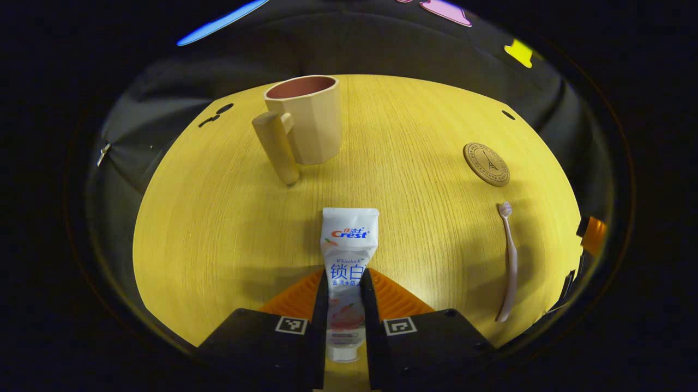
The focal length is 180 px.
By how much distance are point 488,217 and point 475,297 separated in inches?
4.20

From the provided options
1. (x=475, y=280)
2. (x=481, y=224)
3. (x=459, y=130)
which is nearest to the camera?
(x=475, y=280)

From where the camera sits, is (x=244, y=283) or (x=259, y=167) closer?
(x=244, y=283)

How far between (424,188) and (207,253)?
259mm

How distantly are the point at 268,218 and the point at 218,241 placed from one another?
7.0 centimetres

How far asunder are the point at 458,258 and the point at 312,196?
165 mm

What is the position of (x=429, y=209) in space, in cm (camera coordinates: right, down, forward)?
(8.4, 1.1, 16.5)

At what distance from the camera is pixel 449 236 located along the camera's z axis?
15.0cm

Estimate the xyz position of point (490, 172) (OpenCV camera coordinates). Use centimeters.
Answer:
(21.1, -4.6, 19.1)

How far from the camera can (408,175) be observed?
0.615 ft

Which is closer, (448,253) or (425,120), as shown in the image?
(448,253)

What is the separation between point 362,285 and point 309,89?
0.763ft

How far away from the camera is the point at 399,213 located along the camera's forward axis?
164 millimetres

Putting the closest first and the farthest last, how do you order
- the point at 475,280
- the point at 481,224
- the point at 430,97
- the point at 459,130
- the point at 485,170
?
1. the point at 475,280
2. the point at 481,224
3. the point at 485,170
4. the point at 459,130
5. the point at 430,97

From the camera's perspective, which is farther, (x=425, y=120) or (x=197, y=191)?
(x=425, y=120)

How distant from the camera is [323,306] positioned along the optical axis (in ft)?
0.281

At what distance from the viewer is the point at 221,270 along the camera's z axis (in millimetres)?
131

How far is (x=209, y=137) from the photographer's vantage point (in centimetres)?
24.9

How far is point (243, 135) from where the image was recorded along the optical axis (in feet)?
0.779

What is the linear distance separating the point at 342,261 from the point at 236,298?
0.118 metres

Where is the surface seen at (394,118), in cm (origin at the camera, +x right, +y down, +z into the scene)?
(7.6, -15.0, 24.8)

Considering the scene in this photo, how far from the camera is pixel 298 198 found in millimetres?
173

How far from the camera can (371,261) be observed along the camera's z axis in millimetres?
141
